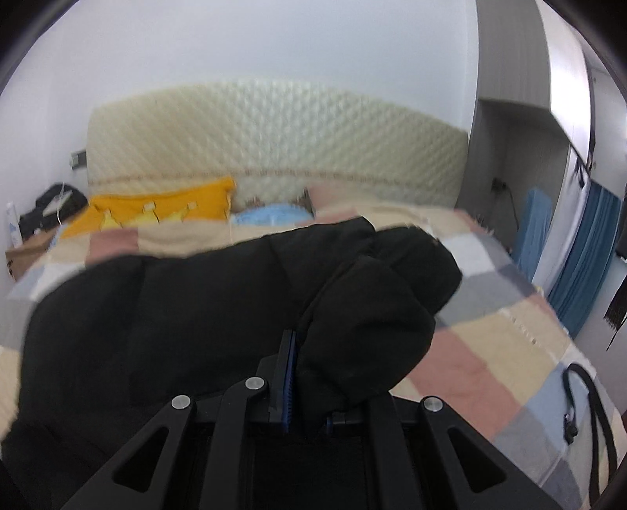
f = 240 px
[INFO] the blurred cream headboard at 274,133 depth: 0.757 m
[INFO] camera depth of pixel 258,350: 0.144 m
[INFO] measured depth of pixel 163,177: 0.732 m
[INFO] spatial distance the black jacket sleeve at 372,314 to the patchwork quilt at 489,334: 0.517 m
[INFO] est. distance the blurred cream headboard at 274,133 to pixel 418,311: 0.872 m
